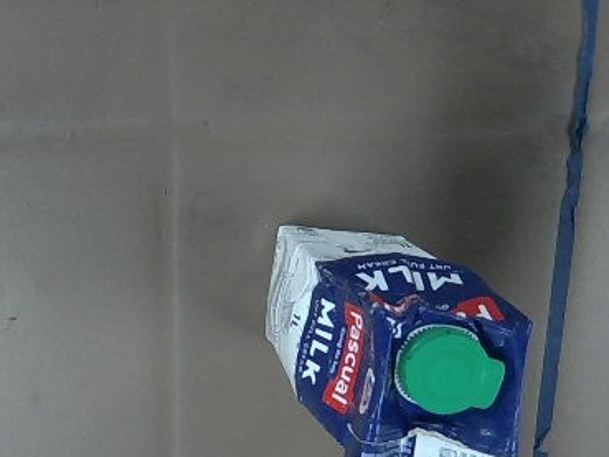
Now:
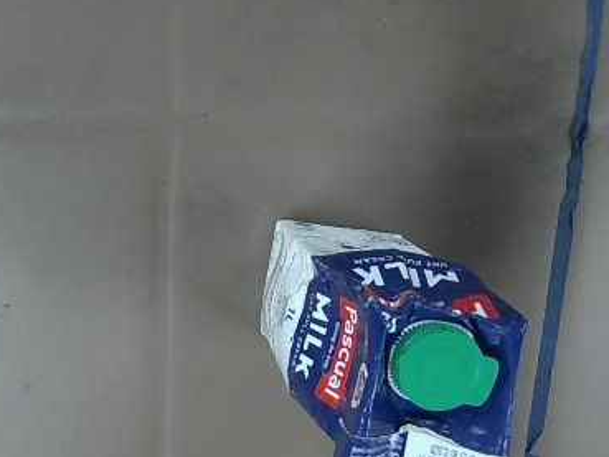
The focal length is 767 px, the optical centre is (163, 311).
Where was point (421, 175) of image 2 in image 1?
[422, 177]
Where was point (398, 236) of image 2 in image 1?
[400, 238]
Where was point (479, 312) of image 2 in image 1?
[483, 314]
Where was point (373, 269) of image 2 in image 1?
[377, 274]
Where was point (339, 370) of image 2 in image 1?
[345, 375]
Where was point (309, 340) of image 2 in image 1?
[315, 346]
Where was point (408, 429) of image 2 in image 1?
[417, 433]
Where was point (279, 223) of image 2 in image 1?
[282, 229]
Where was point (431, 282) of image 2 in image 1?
[435, 286]
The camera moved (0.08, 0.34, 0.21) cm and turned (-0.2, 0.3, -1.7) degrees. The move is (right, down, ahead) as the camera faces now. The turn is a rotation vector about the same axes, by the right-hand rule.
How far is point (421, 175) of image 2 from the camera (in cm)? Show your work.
Match in image 1: (422, 177)
Lens distortion: small
Without the rotation = (422, 177) rotated by (0.2, -0.3, 1.7) degrees = (422, 182)
Parallax in y = 182 - 175 = 7 px, too small to triangulate
Depth by eye ≈ 43.5 cm
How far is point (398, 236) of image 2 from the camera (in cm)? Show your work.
Match in image 1: (400, 238)
Lens distortion: small
Without the rotation = (400, 238) rotated by (0.2, -0.3, 1.7) degrees = (398, 242)
Parallax in y = 242 - 236 = 6 px, too small to triangulate
Depth by eye ≈ 43.9 cm
